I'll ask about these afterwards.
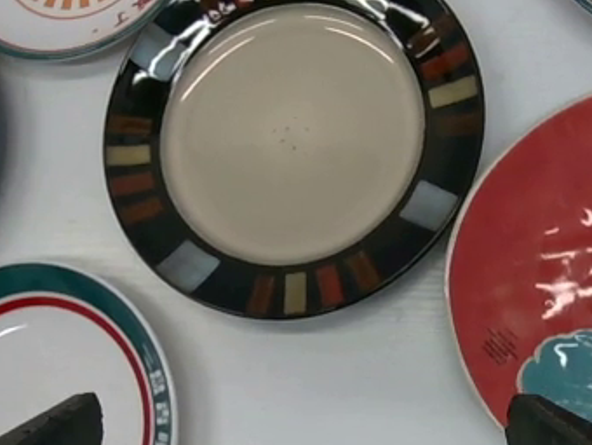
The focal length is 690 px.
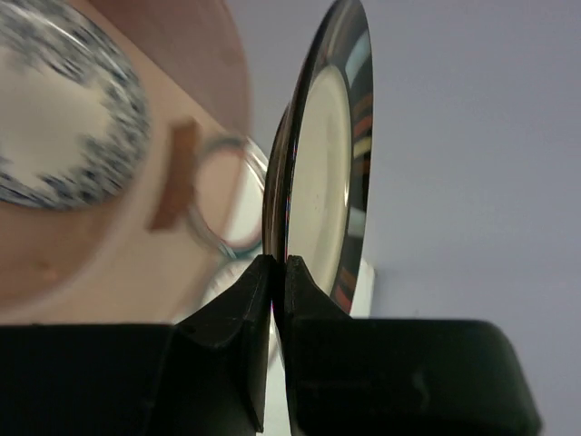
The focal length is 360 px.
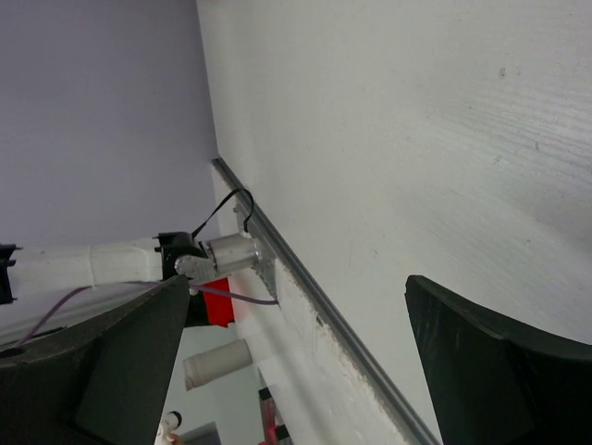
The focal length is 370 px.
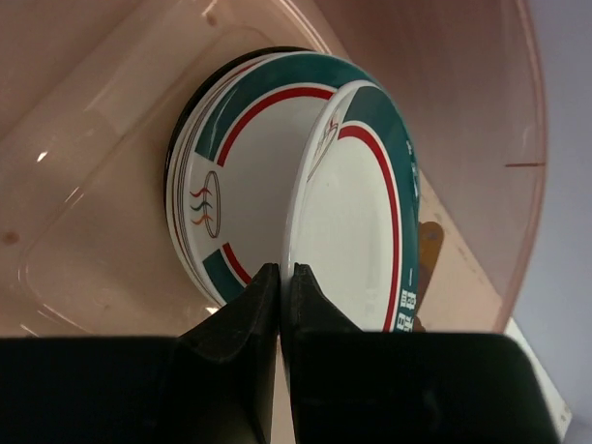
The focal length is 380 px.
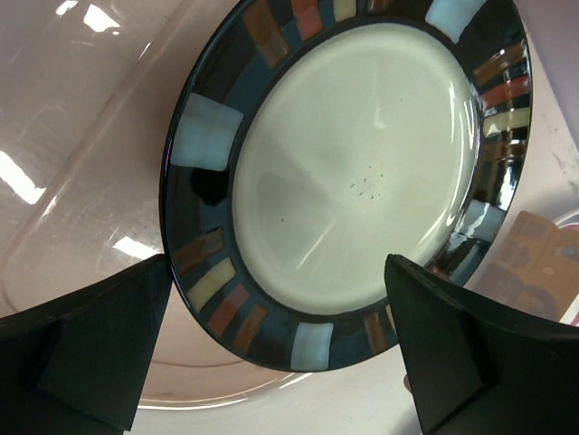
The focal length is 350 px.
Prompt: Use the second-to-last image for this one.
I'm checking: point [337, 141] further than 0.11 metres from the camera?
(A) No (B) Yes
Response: B

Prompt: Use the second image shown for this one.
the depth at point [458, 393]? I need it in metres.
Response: 0.030 metres.

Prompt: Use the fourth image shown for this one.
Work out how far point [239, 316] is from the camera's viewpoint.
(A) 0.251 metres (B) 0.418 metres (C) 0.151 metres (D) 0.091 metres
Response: D

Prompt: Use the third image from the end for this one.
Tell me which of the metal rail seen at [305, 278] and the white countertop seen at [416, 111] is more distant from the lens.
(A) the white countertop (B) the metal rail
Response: B

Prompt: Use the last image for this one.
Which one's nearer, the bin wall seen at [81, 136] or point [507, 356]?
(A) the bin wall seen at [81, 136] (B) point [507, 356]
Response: B

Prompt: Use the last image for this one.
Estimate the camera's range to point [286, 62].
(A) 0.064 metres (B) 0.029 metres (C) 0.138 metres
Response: C

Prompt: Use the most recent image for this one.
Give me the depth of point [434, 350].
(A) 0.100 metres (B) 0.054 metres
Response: A

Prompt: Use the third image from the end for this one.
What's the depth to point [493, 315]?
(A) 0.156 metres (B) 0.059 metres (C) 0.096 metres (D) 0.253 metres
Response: C

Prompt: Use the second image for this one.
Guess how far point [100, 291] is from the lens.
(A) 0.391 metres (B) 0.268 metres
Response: A

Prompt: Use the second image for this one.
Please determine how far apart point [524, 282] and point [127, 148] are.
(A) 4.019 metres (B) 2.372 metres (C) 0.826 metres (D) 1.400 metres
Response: C

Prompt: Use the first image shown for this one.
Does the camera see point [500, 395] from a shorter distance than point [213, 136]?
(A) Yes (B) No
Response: A

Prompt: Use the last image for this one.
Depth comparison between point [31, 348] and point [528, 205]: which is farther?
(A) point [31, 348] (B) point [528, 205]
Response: B

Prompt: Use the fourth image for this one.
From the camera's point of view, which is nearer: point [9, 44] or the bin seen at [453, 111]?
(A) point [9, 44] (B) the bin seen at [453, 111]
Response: A

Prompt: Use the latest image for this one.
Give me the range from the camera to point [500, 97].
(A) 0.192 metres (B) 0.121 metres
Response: A

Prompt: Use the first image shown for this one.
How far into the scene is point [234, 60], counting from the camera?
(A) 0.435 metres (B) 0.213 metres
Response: A

